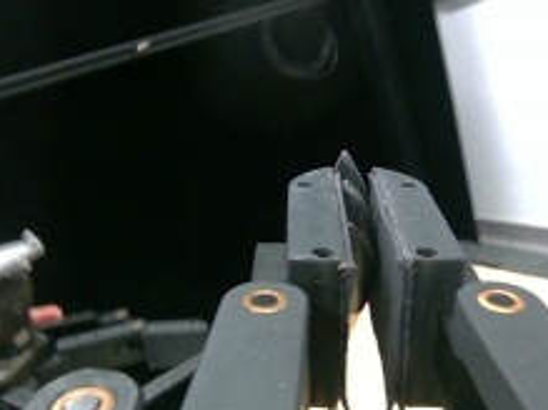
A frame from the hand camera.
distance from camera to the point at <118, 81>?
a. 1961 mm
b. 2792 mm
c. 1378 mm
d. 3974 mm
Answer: c. 1378 mm
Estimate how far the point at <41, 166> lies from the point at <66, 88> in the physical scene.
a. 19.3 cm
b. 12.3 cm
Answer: a. 19.3 cm
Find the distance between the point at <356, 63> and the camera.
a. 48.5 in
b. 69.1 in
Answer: b. 69.1 in
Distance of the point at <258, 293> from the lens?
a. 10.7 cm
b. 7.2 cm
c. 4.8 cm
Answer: b. 7.2 cm
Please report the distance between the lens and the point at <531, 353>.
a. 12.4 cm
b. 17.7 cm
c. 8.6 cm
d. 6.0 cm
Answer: d. 6.0 cm
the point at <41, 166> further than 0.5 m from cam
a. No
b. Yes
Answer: b. Yes
